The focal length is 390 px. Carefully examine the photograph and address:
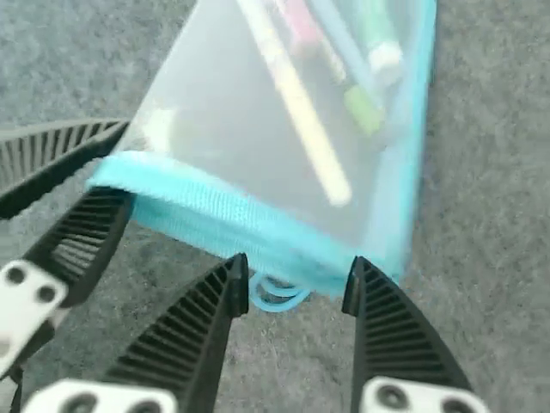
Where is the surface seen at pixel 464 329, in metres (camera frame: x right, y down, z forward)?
(0.128, 0.086, 0.275)

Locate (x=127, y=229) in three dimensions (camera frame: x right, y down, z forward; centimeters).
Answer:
(-10.2, 1.5, 25.3)

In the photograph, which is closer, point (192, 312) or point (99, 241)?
point (192, 312)

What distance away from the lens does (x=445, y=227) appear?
27.1 cm

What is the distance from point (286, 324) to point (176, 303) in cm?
17.6

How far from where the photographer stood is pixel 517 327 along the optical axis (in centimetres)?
27.9

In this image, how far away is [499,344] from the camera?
27.9 cm

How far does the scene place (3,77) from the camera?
242mm

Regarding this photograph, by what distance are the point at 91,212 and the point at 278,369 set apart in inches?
7.11

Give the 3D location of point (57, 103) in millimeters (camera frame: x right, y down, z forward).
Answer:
(-143, -65, 246)

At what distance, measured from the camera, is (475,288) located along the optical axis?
0.901 feet

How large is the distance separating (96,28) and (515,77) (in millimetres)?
280

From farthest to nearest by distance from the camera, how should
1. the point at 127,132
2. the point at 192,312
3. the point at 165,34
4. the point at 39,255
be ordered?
the point at 165,34 → the point at 127,132 → the point at 39,255 → the point at 192,312

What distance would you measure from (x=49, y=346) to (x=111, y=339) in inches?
1.57

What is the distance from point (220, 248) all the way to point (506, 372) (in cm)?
23.8

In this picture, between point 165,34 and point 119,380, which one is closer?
point 119,380

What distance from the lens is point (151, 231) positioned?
0.836ft

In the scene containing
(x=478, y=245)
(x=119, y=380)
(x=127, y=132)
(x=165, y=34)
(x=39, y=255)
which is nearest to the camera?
(x=119, y=380)

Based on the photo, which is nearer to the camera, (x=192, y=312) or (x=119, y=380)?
(x=119, y=380)

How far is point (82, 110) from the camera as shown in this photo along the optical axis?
0.810 ft

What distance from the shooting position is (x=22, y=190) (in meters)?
0.134

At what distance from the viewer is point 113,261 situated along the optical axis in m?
0.255

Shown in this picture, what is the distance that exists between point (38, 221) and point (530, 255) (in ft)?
1.099
